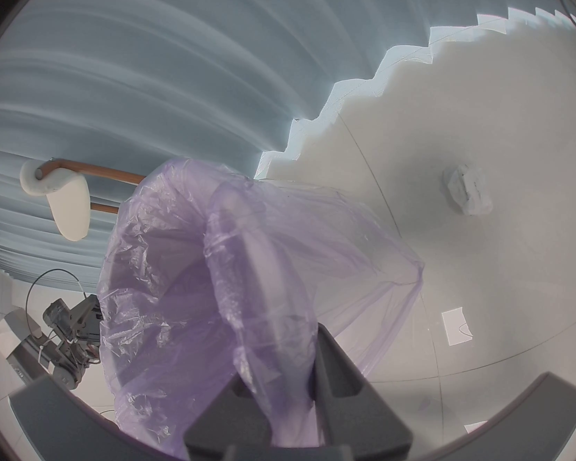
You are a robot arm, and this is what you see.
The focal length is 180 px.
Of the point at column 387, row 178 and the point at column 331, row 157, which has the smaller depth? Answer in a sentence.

In the comparison between the point at column 387, row 178 and the point at column 331, row 157, the closer to the camera is the point at column 387, row 178.

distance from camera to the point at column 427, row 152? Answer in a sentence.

The point at column 427, row 152 lies at roughly 0.313 metres from the camera.

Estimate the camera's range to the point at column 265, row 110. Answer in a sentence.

The depth of the point at column 265, row 110 is 0.490 metres.

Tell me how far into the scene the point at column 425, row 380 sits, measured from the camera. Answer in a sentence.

The point at column 425, row 380 sits 0.221 metres from the camera.

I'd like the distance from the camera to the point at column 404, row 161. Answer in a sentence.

The photo places the point at column 404, row 161 at a depth of 0.350 metres.

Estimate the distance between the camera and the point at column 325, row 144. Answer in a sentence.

The distance from the camera to the point at column 325, row 144 is 0.511 metres.

